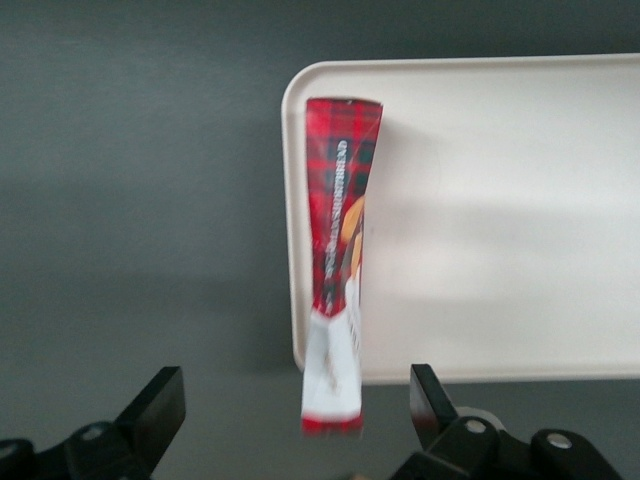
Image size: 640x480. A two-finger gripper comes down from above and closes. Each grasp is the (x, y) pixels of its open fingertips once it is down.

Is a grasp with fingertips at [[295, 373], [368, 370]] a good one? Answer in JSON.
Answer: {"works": false, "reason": "off_balance"}

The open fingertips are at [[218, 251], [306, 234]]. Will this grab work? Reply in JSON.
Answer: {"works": false, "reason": "finger_hits_object"}

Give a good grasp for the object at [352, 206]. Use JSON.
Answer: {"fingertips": [[297, 267], [375, 270]]}

